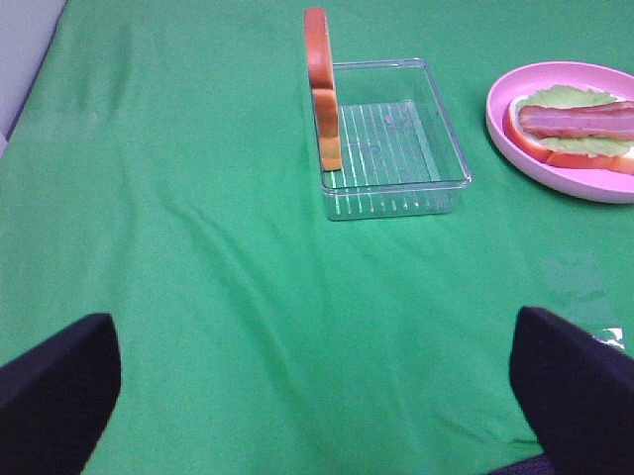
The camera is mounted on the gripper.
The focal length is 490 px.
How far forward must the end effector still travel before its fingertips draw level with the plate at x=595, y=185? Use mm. 318 millimetres
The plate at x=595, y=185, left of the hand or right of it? right
